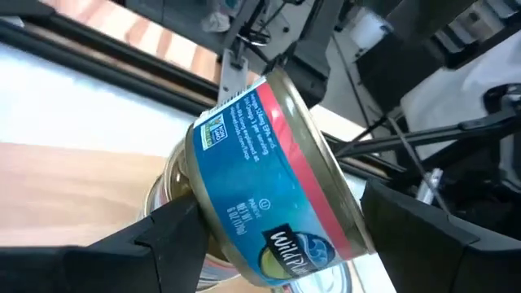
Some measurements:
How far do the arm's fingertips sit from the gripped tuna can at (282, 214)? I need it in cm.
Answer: 2.3cm
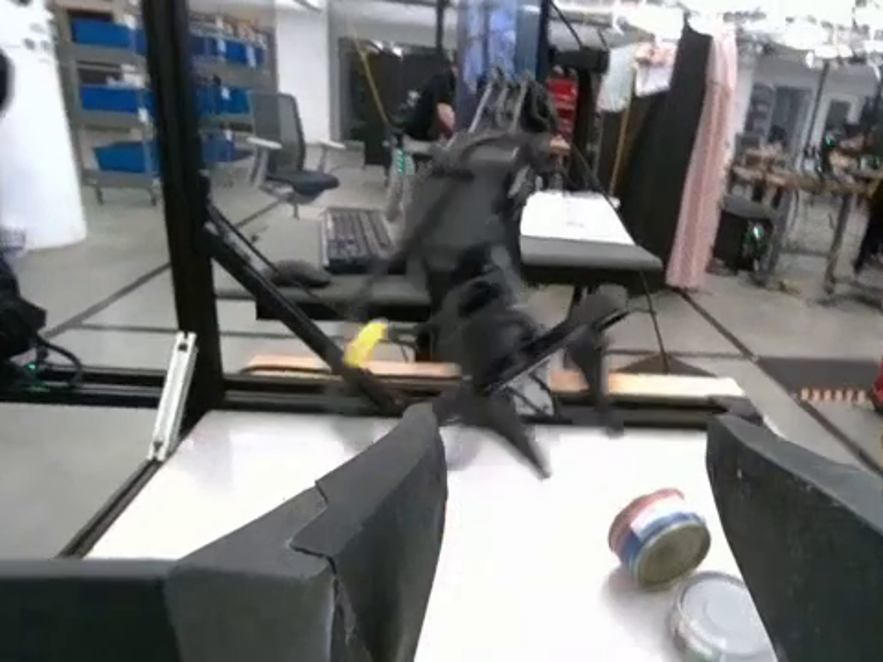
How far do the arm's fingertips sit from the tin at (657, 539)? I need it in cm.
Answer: 42.9cm
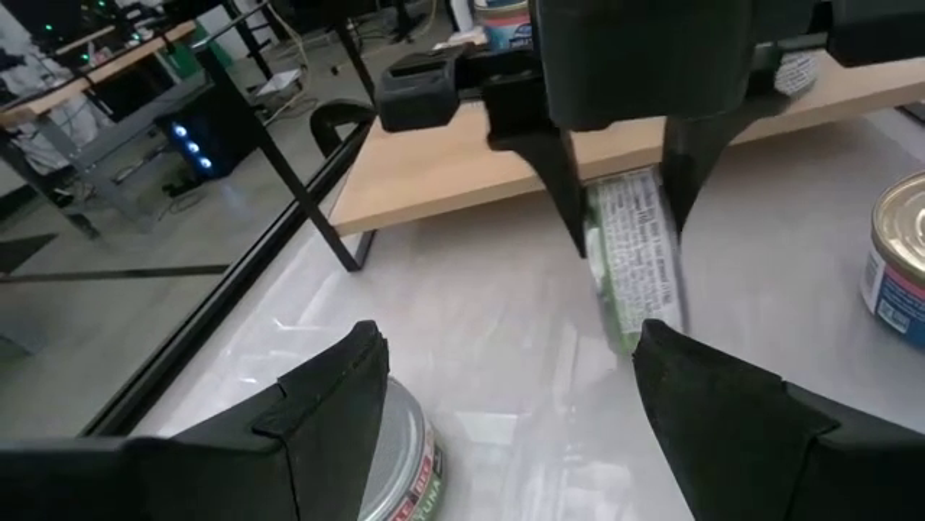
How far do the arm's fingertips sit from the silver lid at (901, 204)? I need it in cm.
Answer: 20.0cm
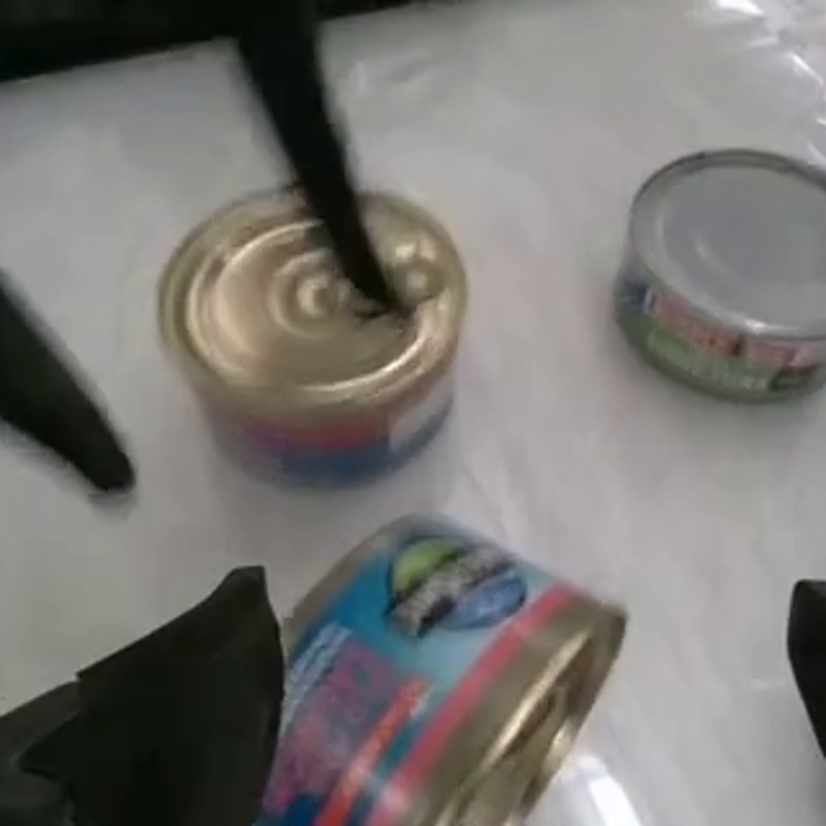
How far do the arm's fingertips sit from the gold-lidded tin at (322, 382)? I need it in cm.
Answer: 12.4cm
